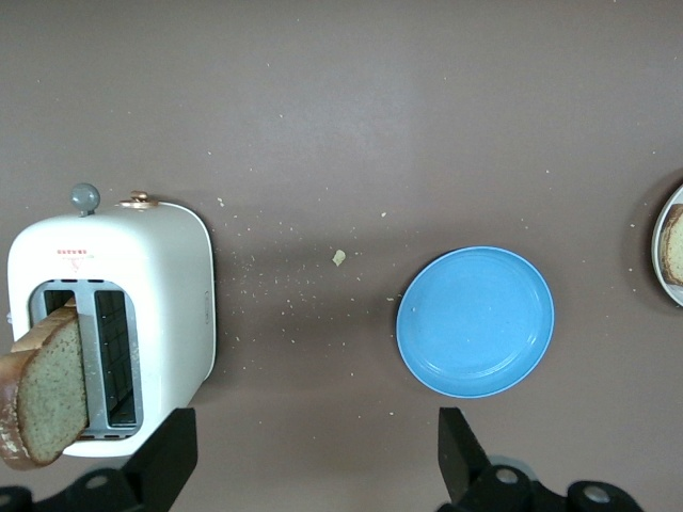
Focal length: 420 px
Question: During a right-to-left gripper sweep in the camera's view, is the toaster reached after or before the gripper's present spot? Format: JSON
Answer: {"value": "after"}

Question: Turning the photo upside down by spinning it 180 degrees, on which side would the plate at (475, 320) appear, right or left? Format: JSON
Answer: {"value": "left"}

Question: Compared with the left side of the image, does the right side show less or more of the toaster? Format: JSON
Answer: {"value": "less"}

